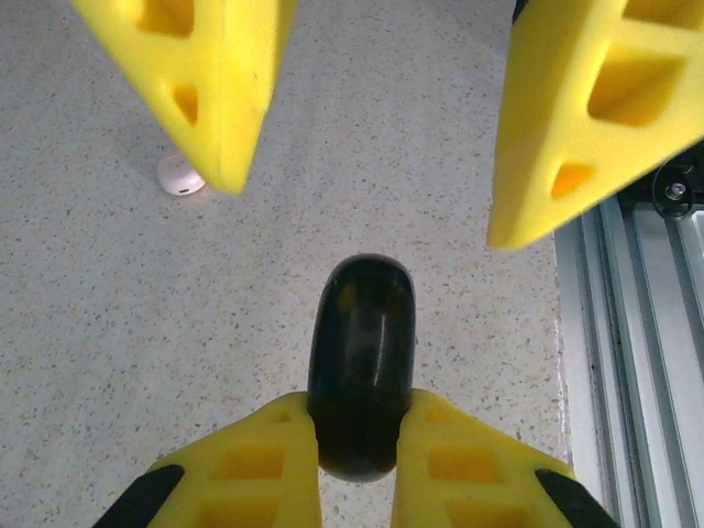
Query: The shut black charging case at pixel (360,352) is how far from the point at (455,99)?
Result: 38.2 centimeters
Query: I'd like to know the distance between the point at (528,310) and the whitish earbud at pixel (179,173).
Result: 30.2 centimeters
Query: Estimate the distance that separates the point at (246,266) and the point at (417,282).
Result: 13.3 centimeters
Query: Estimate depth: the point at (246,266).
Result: 33.8 centimeters
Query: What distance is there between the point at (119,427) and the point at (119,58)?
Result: 29.1 centimeters
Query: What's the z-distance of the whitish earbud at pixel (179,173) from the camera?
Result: 36.8 centimeters
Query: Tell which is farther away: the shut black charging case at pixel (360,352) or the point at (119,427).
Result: the point at (119,427)
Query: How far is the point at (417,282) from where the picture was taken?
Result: 31.7 centimeters
